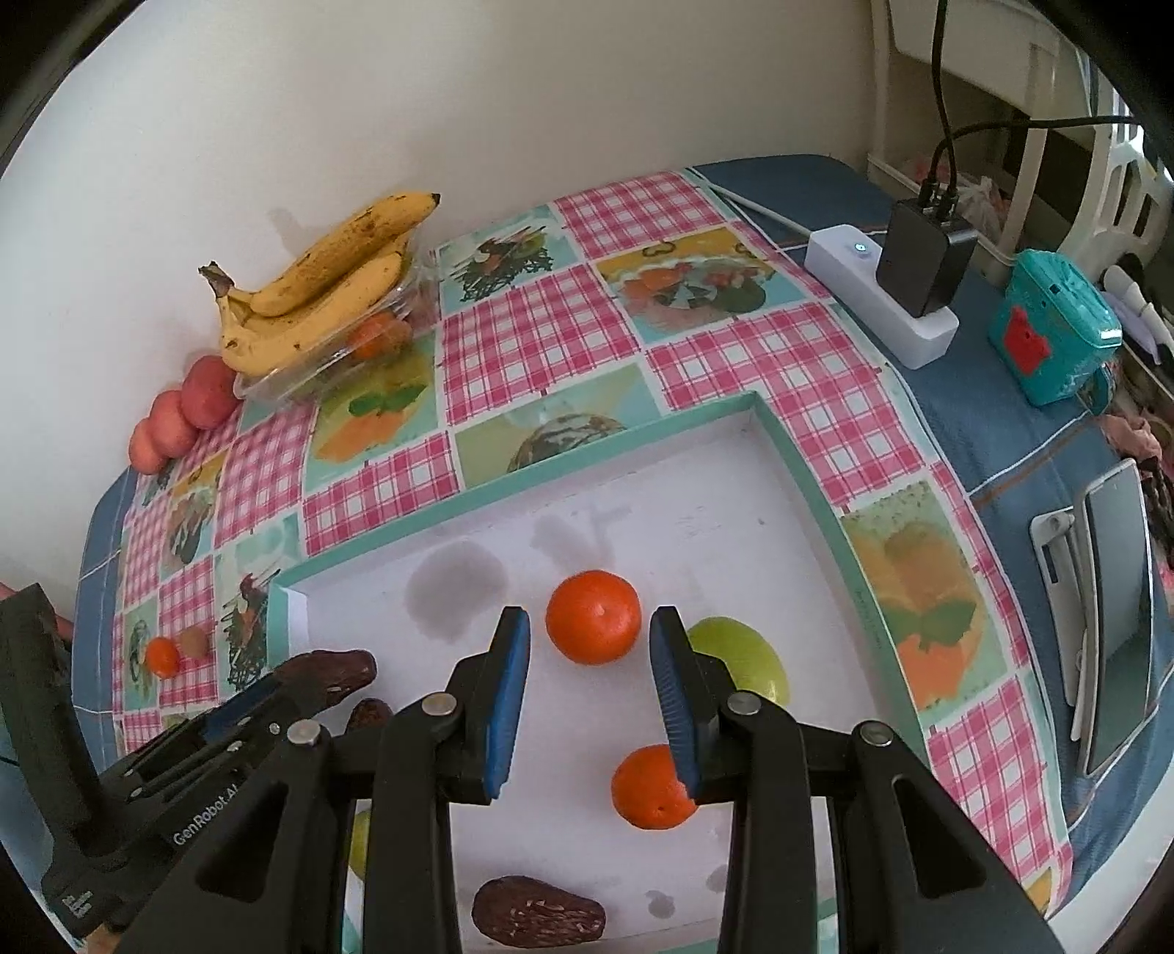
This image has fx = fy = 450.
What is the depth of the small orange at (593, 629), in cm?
18.2
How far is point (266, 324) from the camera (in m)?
0.278
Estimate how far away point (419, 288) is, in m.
0.274
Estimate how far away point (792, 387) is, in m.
0.219
